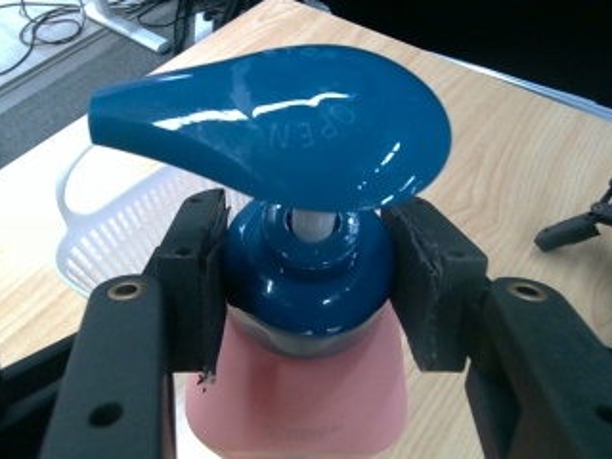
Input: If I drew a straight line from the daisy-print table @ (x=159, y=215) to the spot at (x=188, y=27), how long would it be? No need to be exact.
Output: This photo doesn't show any daisy-print table.
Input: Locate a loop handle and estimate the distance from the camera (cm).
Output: (x=64, y=180), 22 cm
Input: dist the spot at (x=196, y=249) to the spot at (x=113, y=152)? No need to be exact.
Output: Somewhere around 38 cm.
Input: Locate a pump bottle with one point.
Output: (x=303, y=381)
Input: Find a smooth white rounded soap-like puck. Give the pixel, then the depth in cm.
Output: I can't find the smooth white rounded soap-like puck in this picture.
